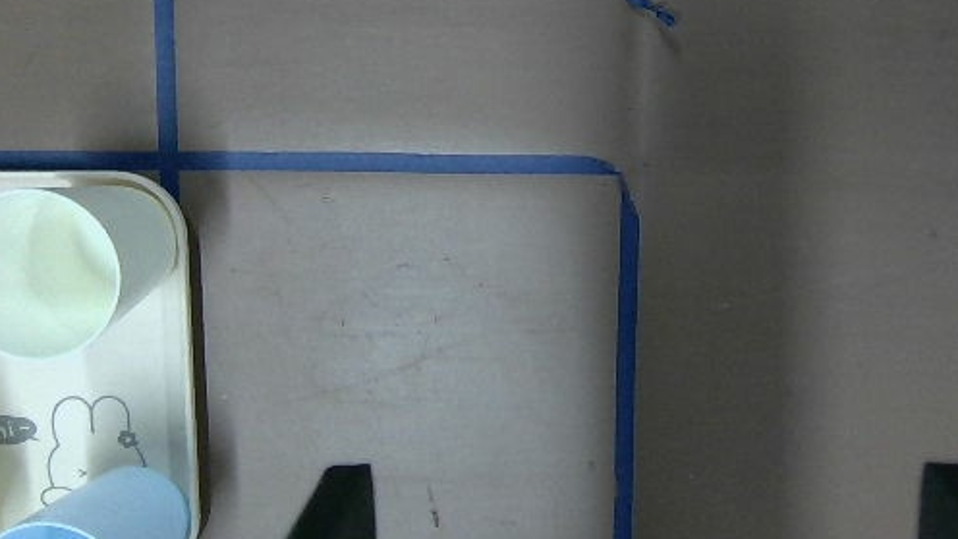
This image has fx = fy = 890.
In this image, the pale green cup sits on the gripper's left.
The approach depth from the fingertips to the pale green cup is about 304 mm.
